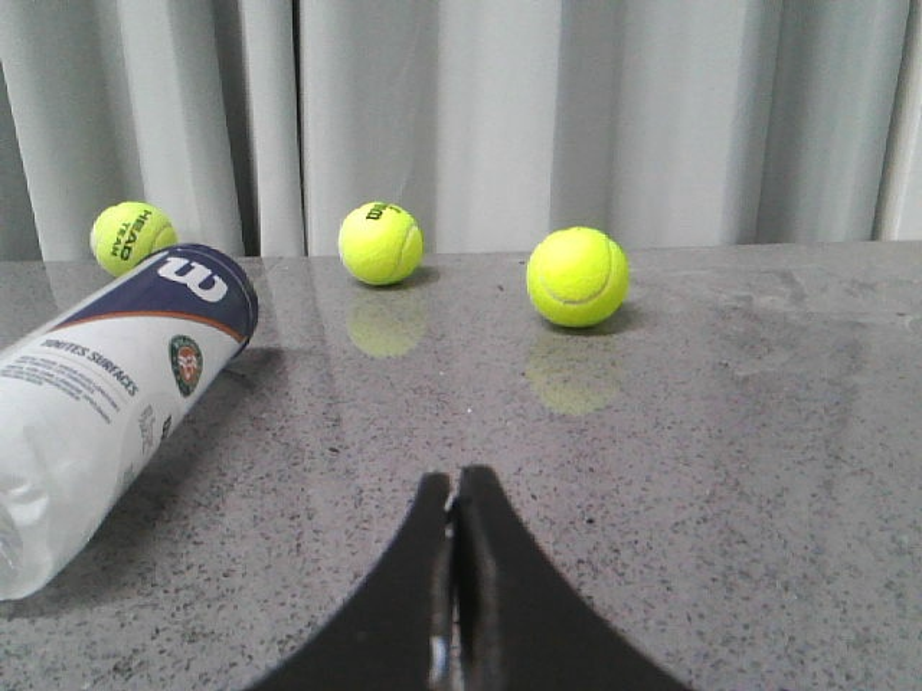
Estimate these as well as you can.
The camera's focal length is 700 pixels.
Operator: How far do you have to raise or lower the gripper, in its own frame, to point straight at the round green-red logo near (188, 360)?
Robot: down 61 mm
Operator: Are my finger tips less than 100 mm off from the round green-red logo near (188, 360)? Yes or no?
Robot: no
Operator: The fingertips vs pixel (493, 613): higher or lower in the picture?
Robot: higher
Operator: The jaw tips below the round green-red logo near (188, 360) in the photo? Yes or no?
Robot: yes
